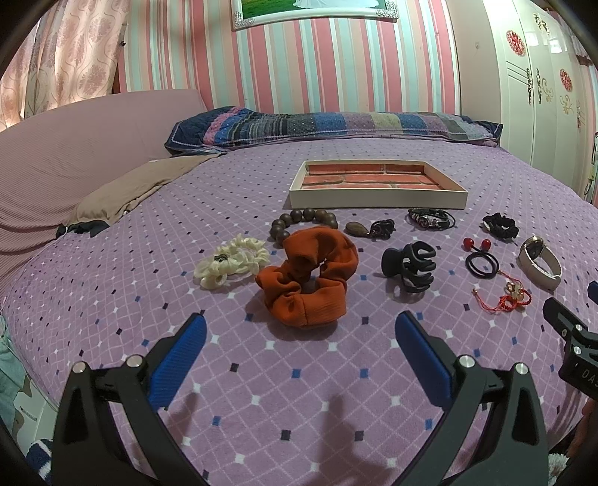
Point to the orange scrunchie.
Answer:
(308,279)

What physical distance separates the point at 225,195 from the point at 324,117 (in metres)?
0.950

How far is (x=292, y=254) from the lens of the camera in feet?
0.624

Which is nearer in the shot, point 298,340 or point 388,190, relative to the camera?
point 298,340

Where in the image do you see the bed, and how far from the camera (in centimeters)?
(111, 291), 23.8 centimeters

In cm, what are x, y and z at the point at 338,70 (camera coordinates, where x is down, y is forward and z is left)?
(-139.2, 142.3, -31.0)

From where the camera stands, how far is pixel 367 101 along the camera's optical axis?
5.058 ft

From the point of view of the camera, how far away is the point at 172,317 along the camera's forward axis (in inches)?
8.15

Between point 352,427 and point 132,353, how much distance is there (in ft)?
0.691

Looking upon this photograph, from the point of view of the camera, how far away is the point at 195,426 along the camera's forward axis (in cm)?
12.1

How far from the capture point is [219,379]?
0.157 m

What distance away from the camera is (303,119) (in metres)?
1.183

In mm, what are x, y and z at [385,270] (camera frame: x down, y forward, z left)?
(26, 225, -89)

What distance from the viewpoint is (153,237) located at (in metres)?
0.366

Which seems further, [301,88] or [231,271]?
[301,88]

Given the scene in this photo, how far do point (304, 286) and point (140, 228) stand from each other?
403mm

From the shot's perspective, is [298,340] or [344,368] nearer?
[344,368]

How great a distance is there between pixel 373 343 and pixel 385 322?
0.025 meters

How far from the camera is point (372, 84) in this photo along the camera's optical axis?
1454 mm
